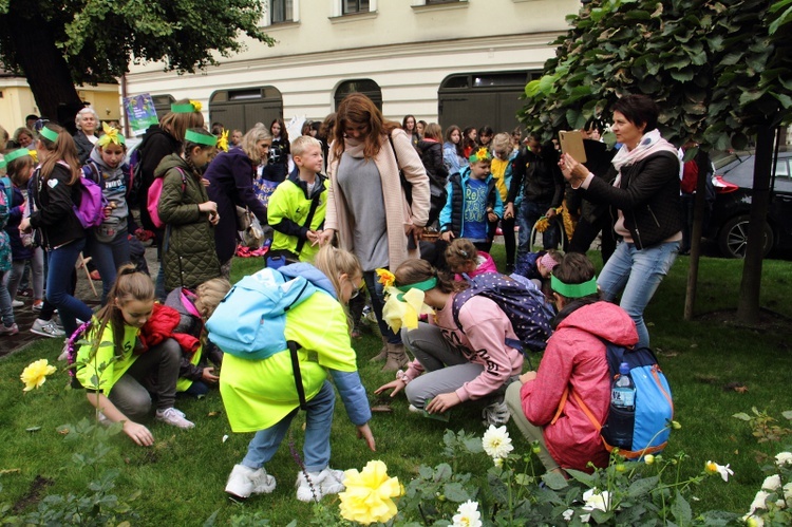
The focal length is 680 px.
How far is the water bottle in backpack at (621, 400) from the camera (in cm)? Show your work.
Edge pixels: (624, 361), (616, 447)
Physical size ≈ 36.7 cm
Size in pixels = √((624 − 616)² + (447 − 361)²) = 86 px
Distance from the camera = focal length × physical size ÷ size in pixels = 680 × 36.7 ÷ 86 = 290.2 cm
